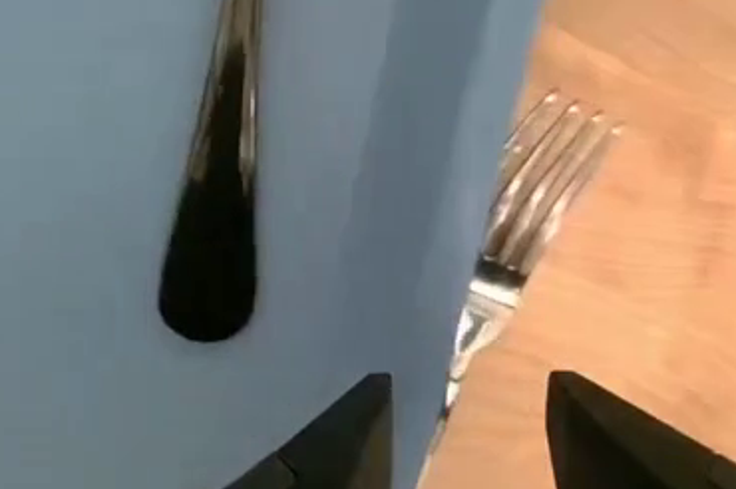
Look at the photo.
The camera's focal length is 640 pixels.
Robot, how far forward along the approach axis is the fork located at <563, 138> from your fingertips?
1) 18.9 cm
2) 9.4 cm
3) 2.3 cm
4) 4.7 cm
4
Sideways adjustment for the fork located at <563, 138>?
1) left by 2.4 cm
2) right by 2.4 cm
2
